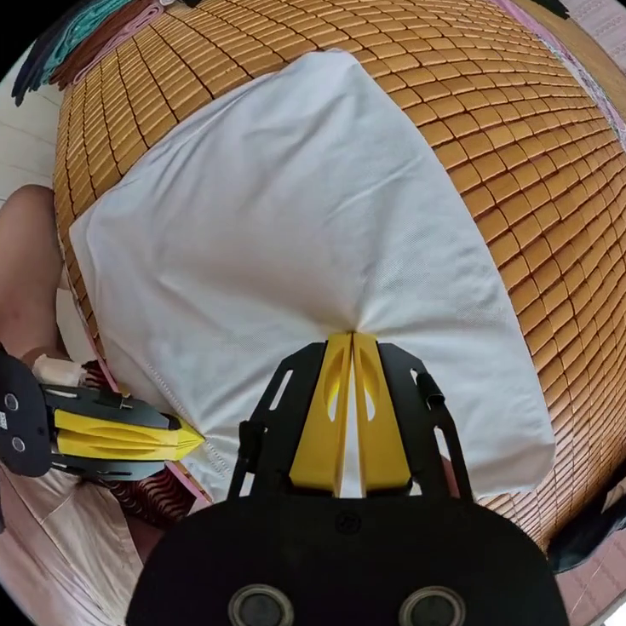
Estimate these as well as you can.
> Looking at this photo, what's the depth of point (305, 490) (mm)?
54 mm
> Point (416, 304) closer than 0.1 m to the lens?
No
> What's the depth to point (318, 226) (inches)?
5.9 in
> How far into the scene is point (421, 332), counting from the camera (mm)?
149 mm
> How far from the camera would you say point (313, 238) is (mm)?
151 mm
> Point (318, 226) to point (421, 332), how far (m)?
0.098 m
